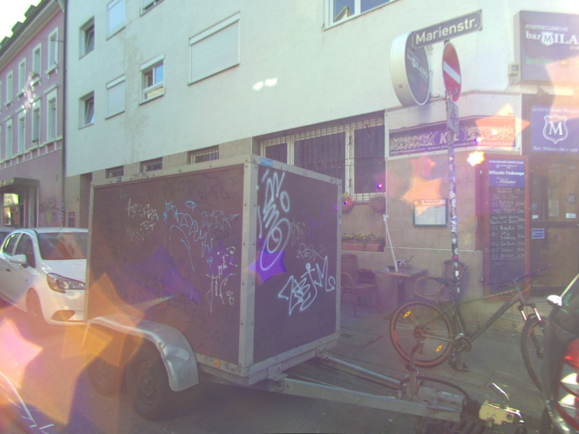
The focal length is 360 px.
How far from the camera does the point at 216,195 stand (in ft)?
9.24

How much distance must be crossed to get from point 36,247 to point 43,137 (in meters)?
14.9

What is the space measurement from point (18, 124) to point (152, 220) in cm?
2224

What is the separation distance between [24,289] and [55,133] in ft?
48.5

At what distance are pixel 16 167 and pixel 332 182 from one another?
2289 centimetres

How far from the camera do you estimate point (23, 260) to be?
18.0ft

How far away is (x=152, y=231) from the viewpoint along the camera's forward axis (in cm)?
335

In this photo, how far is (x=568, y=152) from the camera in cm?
523

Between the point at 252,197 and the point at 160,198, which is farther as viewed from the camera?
the point at 160,198

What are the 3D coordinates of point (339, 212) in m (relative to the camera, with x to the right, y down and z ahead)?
(0.49, -0.04, 3.52)

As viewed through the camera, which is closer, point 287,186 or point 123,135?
point 287,186

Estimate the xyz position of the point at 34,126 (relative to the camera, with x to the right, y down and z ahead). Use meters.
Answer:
(-12.83, -4.44, 18.68)

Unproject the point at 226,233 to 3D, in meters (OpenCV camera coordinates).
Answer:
(-0.46, 0.11, 2.70)

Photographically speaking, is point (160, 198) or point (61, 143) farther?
point (61, 143)

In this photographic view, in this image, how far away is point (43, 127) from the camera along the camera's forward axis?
17569 mm

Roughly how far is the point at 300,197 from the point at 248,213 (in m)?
0.61

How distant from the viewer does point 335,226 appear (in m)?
3.46

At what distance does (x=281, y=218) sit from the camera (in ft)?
9.23

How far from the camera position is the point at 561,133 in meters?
5.24

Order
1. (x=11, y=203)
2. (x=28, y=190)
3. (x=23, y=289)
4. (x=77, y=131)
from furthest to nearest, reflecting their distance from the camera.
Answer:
(x=11, y=203)
(x=28, y=190)
(x=77, y=131)
(x=23, y=289)

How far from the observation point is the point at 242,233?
2523 millimetres

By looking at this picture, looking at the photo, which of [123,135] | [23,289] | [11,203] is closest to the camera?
[23,289]

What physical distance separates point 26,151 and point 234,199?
69.7 feet
